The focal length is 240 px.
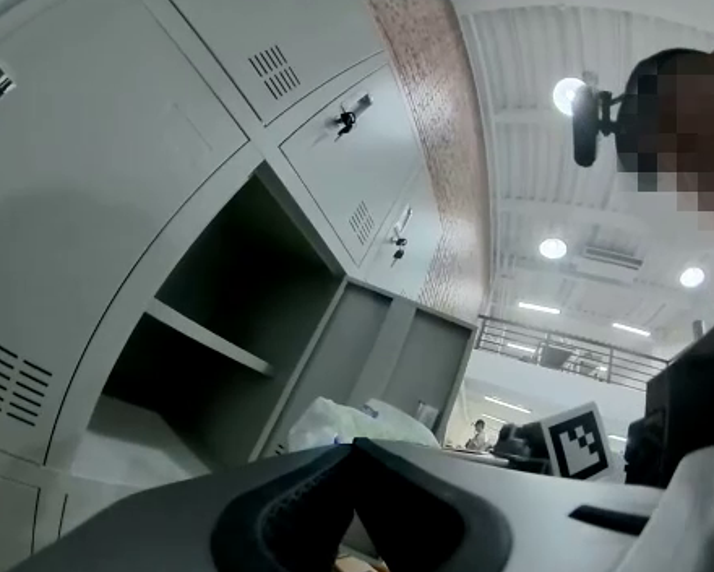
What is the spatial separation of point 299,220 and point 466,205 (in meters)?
2.954

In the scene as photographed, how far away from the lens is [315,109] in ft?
1.135

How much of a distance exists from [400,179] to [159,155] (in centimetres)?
50.6

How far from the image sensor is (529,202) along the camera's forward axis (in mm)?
4074

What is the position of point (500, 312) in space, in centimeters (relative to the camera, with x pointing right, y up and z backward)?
(338.0, -55.3, -529.6)

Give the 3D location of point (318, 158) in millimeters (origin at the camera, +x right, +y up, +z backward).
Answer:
(-58, 201, -369)

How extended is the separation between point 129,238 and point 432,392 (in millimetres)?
442

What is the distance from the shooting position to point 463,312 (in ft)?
11.426

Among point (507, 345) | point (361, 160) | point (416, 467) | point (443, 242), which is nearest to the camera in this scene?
point (416, 467)

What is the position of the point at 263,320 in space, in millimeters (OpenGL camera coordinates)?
(-194, -69, -485)

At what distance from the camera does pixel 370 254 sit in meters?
0.524

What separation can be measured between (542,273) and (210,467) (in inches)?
249.39

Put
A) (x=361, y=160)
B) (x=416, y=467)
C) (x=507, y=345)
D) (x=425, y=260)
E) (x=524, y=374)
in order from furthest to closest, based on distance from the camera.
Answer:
(x=507, y=345)
(x=524, y=374)
(x=425, y=260)
(x=361, y=160)
(x=416, y=467)

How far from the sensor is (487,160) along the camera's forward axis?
3.708 meters

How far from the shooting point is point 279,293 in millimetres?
511

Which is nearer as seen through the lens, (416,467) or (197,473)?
(416,467)

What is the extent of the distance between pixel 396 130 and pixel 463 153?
98.94 inches

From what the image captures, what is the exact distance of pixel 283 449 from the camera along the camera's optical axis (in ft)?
1.087

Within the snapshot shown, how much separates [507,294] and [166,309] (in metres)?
6.526

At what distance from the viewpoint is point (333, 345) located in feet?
1.361

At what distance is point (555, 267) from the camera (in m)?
4.582

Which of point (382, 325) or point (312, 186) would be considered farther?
point (382, 325)

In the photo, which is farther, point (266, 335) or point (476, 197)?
point (476, 197)
